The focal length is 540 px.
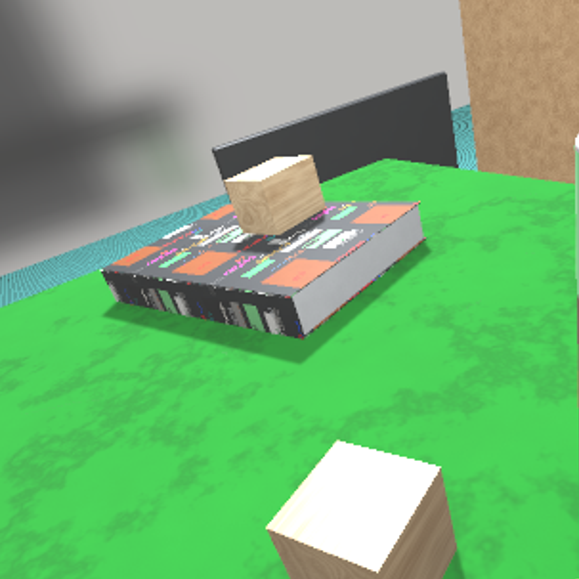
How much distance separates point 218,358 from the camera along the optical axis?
1.180 ft

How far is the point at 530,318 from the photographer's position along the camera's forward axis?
29.3cm

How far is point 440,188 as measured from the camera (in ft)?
1.810

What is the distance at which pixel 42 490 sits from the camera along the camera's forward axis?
0.286m

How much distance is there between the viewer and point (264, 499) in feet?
0.753

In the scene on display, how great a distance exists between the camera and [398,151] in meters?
1.823

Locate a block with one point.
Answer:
(276,195)

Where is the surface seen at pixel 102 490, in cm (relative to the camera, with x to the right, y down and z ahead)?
(-9.1, 9.9, 27.1)

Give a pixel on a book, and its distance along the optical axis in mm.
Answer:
(268, 266), 394 mm

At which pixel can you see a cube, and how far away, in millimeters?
(367,541), 145 millimeters

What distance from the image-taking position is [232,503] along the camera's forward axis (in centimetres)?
23.4

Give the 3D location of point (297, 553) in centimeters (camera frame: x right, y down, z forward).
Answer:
(0.2, 8.1, 15.8)

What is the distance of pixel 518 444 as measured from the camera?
211 mm
